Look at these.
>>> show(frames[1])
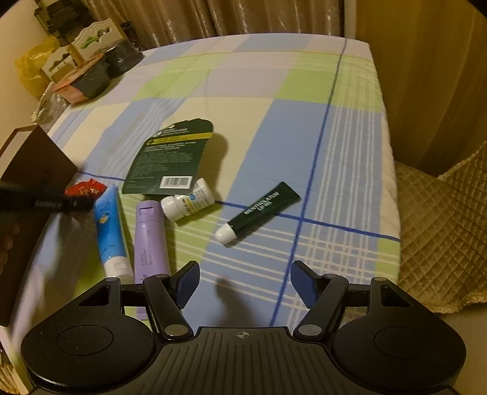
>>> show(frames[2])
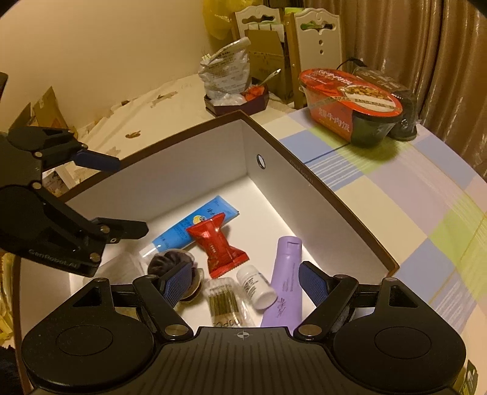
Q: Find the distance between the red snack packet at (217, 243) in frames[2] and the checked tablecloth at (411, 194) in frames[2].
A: The red snack packet at (217, 243) in frames[2] and the checked tablecloth at (411, 194) in frames[2] sit about 0.306 m from each other.
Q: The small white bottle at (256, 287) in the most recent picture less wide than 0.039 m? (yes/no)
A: yes
